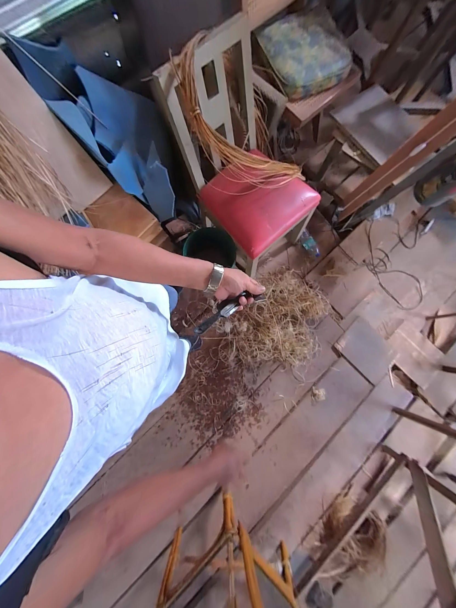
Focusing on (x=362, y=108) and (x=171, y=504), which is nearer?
(x=171, y=504)

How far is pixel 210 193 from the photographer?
1.04m

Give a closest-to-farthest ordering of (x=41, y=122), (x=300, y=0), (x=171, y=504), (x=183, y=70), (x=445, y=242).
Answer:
(x=171, y=504)
(x=183, y=70)
(x=41, y=122)
(x=300, y=0)
(x=445, y=242)

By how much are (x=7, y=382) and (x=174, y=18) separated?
5.216ft

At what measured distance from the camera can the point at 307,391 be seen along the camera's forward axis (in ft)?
4.30

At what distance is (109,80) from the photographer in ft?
3.23

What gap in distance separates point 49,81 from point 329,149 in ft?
4.95

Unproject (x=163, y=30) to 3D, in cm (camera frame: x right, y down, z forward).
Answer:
(-30.4, -129.6, 96.6)

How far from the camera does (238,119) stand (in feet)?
3.01

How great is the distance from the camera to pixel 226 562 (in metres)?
1.08

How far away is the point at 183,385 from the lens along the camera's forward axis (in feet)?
4.27

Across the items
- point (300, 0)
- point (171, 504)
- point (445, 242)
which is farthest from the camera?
point (445, 242)

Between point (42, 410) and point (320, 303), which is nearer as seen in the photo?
point (42, 410)

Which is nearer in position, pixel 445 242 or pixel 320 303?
pixel 320 303

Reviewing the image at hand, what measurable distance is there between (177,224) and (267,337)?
3.210ft

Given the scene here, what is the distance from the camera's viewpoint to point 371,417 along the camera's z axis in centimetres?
131.9

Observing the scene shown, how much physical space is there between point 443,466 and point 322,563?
958 mm

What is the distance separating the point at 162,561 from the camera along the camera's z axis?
1.15 m

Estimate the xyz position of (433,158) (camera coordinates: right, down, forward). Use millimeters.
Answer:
(929, -656, 920)

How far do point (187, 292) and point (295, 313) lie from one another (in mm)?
723

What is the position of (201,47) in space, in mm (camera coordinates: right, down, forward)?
(-89, -856, 679)

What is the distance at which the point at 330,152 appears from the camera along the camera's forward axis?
1.37 meters

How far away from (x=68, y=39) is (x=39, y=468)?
4.791ft
